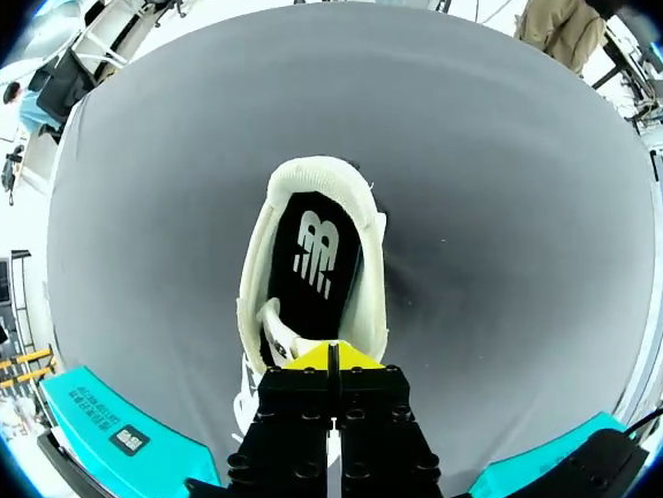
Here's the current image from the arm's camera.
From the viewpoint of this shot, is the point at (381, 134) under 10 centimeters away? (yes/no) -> No.
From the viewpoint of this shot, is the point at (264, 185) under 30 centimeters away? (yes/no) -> Yes.
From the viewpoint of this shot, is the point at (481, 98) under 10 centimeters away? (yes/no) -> No.
